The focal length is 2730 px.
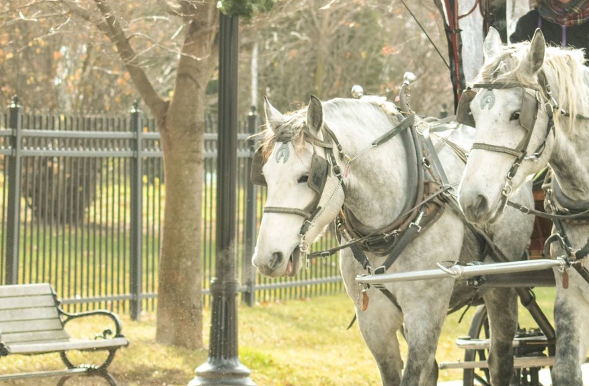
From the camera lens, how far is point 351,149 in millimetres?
14325

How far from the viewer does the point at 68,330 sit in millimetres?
27545

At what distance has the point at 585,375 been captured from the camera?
2447 centimetres

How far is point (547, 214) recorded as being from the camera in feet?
45.9

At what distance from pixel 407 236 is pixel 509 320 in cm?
172

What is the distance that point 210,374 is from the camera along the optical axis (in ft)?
71.7

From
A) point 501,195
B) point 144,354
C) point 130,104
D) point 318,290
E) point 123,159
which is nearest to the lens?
point 501,195

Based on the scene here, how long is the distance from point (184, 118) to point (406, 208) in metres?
11.2

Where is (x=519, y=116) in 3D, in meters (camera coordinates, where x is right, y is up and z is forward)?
(1.08, 0.37, 13.12)

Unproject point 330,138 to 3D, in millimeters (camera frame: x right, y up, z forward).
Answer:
(185, 282, 14061)

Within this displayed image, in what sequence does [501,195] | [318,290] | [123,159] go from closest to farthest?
[501,195] < [123,159] < [318,290]

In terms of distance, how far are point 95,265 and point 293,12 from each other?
11.2 feet

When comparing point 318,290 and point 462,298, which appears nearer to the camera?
point 462,298

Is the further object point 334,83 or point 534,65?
point 334,83

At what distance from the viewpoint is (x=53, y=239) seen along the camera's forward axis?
28.2 m

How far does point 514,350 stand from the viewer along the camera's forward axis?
662 inches

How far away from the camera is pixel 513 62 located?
13.3m

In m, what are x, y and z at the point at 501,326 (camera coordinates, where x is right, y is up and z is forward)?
(1.20, -0.77, 15.80)

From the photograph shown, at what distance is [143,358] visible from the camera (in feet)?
79.3

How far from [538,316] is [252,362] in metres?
8.48

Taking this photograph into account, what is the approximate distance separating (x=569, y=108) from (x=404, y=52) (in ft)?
124

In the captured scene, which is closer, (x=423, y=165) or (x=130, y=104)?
(x=423, y=165)

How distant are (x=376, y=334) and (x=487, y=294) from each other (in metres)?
1.27
